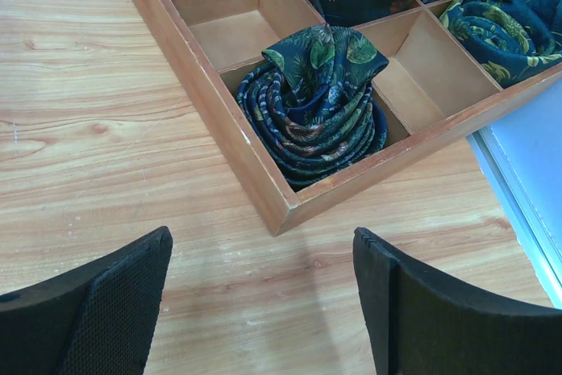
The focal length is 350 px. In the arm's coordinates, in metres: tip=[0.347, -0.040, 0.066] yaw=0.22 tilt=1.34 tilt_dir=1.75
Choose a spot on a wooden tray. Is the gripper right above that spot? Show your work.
Wooden tray: pixel (439, 97)
Spot straight below the gripper: (249, 269)
Gap right in the image ≈ 0.137 m
Gap up in the image ≈ 0.133 m
Image right, in the arm's axes = (cos(yaw), sin(yaw)) = (cos(0.22), sin(0.22)) = (0.976, 0.218)
Image up, in the arm's axes = (-sin(yaw), cos(yaw)) = (-0.218, 0.976)
Move = gap right × image right + gap up × image up = 0.137 × (0.976, 0.218) + 0.133 × (-0.218, 0.976) = (0.105, 0.160) m
Goal = tip + move = (0.347, -0.040) + (0.105, 0.160) = (0.452, 0.120) m
Distance to move = √(0.105² + 0.160²) = 0.191 m
Lined up (within 0.02 m)? 0.191 ≥ 0.02, so no
